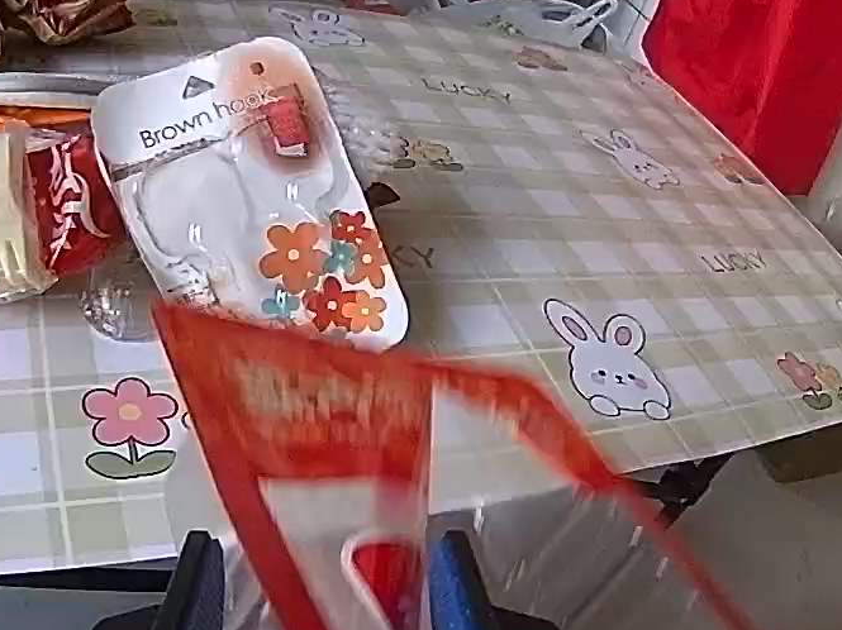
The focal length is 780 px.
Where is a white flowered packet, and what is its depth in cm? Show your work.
Pixel: (241, 196)
Endpoints: (143, 258), (354, 174)
Size in pixels = √((354 − 143)² + (258 − 174)²) = 227 px
Real size ≈ 10.7 cm
Distance = focal length × real size / size in pixels = 780 × 10.7 / 227 = 36.8 cm
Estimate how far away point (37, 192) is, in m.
0.347
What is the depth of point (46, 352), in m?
0.347
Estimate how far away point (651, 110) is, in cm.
78.6
